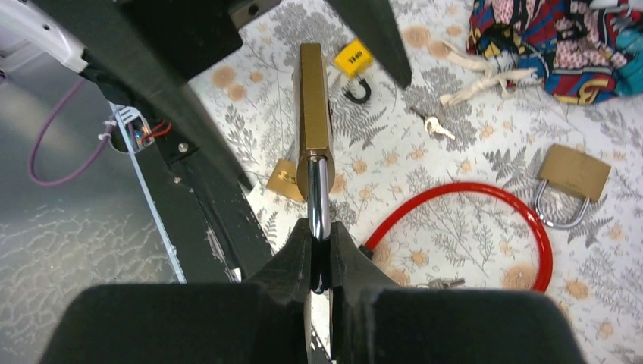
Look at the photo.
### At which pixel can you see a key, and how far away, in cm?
(x=436, y=126), 43.9 centimeters

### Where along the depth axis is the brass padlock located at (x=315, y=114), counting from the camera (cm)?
13.1 centimeters

